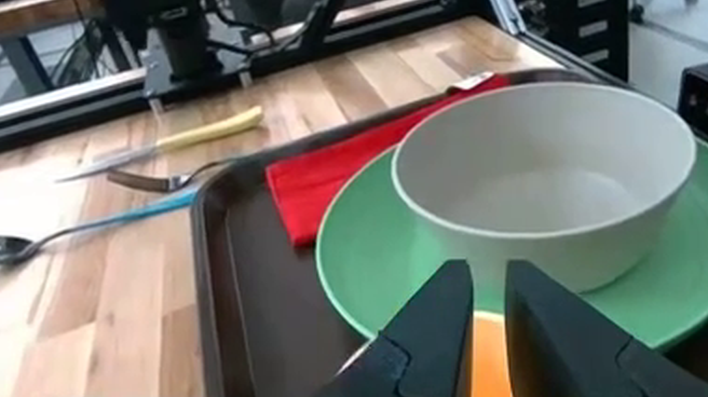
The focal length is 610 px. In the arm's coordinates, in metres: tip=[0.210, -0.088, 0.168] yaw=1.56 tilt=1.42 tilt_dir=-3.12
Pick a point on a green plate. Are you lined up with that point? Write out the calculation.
Green plate: pixel (381, 256)
Spot straight below the gripper: below the image
Error right in the image ≈ -0.076 m
Error up in the image ≈ 0.231 m
Image right, in the arm's axes = (cos(yaw), sin(yaw)) = (cos(1.56), sin(1.56)) = (0.011, 1.000)
Image up, in the arm's axes = (-sin(yaw), cos(yaw)) = (-1.000, 0.011)
Move = error right × image right + error up × image up = -0.076 × (0.011, 1.000) + 0.231 × (-1.000, 0.011) = (-0.232, -0.073) m
Target = tip + move = (0.210, -0.088) + (-0.232, -0.073) = (-0.022, -0.161) m
Length of the move = √((-0.232)² + (-0.073)²) = 0.243 m
Lined up (within 0.02 m)? 0.243 ≥ 0.02, so no
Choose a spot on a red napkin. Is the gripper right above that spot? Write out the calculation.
Red napkin: pixel (310, 176)
Spot straight below the gripper: below the image
Error right in the image ≈ -0.146 m
Error up in the image ≈ 0.356 m
Image right, in the arm's axes = (cos(yaw), sin(yaw)) = (cos(1.56), sin(1.56)) = (0.011, 1.000)
Image up, in the arm's axes = (-sin(yaw), cos(yaw)) = (-1.000, 0.011)
Move = error right × image right + error up × image up = -0.146 × (0.011, 1.000) + 0.356 × (-1.000, 0.011) = (-0.358, -0.142) m
Target = tip + move = (0.210, -0.088) + (-0.358, -0.142) = (-0.148, -0.230) m
Length of the move = √((-0.358)² + (-0.142)²) = 0.385 m
Lined up (within 0.02 m)? 0.385 ≥ 0.02, so no
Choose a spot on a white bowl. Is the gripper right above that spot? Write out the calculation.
White bowl: pixel (541, 172)
Spot straight below the gripper: below the image
Error right in the image ≈ 0.038 m
Error up in the image ≈ 0.297 m
Image right, in the arm's axes = (cos(yaw), sin(yaw)) = (cos(1.56), sin(1.56)) = (0.011, 1.000)
Image up, in the arm's axes = (-sin(yaw), cos(yaw)) = (-1.000, 0.011)
Move = error right × image right + error up × image up = 0.038 × (0.011, 1.000) + 0.297 × (-1.000, 0.011) = (-0.297, 0.041) m
Target = tip + move = (0.210, -0.088) + (-0.297, 0.041) = (-0.087, -0.047) m
Length of the move = √((-0.297)² + 0.041²) = 0.300 m
Lined up (within 0.02 m)? 0.300 ≥ 0.02, so no
